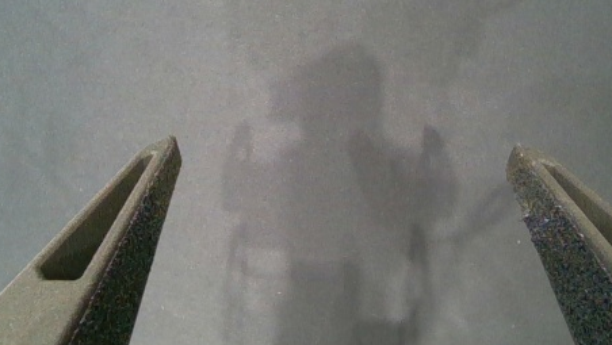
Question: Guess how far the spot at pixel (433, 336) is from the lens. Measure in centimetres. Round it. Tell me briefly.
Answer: The spot at pixel (433, 336) appears at a camera distance of 27 centimetres.

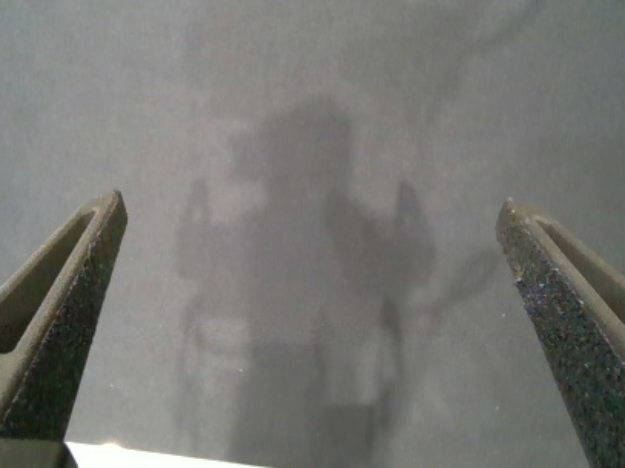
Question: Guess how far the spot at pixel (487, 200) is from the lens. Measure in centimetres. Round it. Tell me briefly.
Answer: The spot at pixel (487, 200) appears at a camera distance of 26 centimetres.

